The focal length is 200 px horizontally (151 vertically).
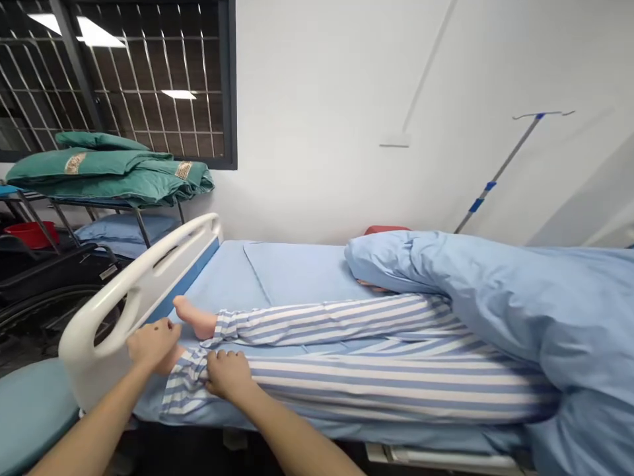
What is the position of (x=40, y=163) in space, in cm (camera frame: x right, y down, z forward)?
(-135.6, -49.9, 70.8)

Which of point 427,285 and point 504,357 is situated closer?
point 504,357

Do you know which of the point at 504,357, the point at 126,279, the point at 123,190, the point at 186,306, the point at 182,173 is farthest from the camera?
the point at 182,173

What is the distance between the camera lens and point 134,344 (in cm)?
30.3

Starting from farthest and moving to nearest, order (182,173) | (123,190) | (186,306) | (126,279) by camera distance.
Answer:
(182,173)
(123,190)
(186,306)
(126,279)

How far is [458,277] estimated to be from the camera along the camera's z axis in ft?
1.95

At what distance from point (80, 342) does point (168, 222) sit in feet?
4.26

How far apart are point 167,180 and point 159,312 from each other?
2.778 feet

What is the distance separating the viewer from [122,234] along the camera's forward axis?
106.7 centimetres

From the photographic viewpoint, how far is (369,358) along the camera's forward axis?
0.50 meters

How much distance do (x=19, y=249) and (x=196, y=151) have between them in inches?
52.07

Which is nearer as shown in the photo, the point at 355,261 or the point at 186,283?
the point at 186,283

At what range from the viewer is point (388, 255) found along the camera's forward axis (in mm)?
774

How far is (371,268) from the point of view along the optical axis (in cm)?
80.7

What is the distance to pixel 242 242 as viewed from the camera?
1080mm

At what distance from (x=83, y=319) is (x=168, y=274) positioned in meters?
0.25

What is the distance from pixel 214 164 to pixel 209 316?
48.48 inches

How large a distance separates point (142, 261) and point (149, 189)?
643 millimetres

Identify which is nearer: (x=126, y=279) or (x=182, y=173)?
(x=126, y=279)

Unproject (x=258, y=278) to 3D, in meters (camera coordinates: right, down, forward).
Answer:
(-0.237, 0.216, 0.799)

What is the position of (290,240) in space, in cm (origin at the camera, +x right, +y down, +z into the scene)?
(-22.6, 2.2, 170.8)

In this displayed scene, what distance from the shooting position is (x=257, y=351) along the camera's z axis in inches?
19.43

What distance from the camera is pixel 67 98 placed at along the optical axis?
3.148ft
